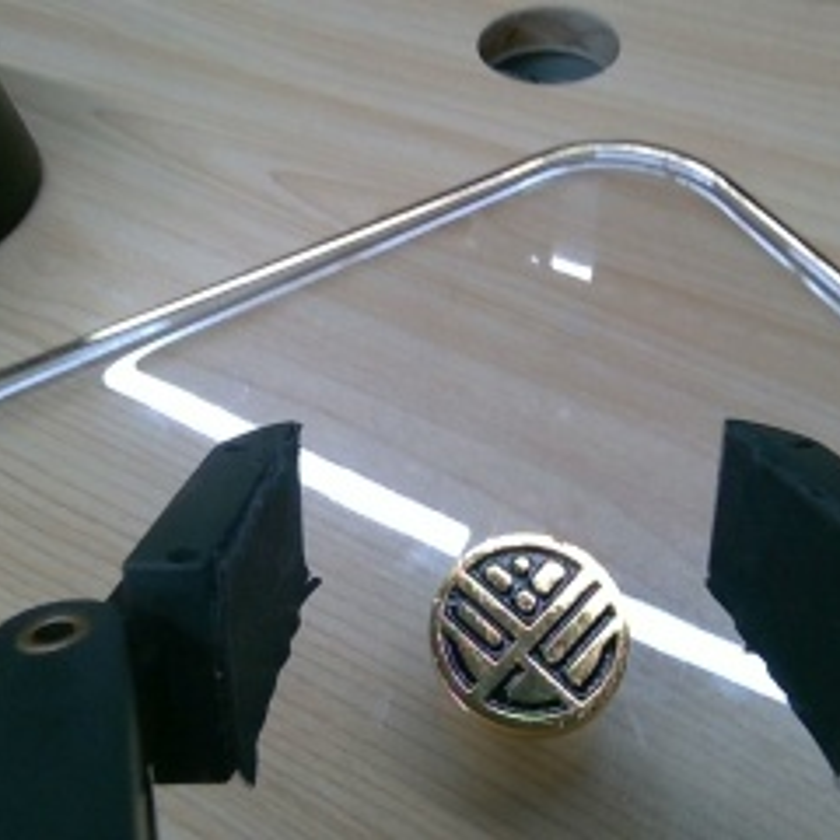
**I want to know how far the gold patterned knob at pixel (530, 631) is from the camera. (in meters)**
0.126 meters

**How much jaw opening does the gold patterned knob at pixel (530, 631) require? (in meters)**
0.033 meters

